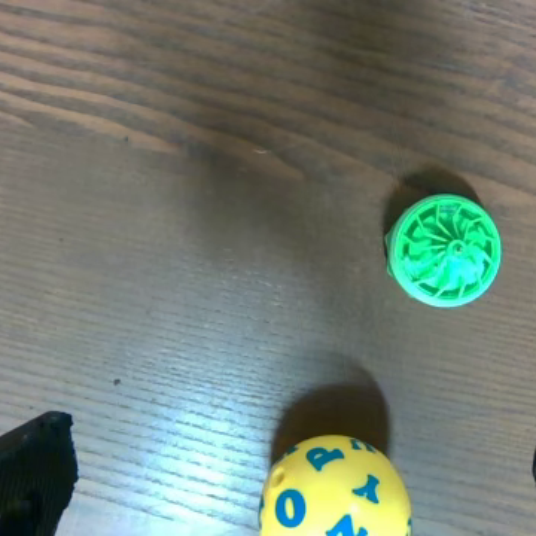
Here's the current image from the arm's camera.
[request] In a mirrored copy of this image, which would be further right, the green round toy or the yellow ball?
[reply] The yellow ball.
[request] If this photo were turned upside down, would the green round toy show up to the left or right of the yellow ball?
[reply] Left.
